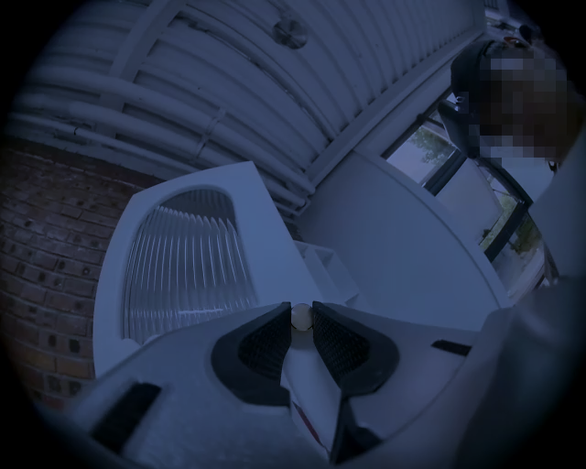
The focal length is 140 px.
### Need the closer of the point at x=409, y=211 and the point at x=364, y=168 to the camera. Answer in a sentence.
The point at x=409, y=211 sits closer.

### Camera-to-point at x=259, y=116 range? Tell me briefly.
Roughly 90.7 cm from the viewpoint.

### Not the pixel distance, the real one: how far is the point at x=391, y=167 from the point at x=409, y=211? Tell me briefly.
43.6 cm

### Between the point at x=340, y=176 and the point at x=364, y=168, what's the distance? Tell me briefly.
26.4 cm or so.

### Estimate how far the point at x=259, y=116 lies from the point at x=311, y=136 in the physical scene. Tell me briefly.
Roughly 55.4 cm.

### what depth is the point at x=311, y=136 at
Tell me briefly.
122.6 cm or so.

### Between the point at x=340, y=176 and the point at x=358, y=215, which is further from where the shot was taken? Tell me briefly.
Probably the point at x=340, y=176.

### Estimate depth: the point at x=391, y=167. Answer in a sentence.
That's 102.4 cm.

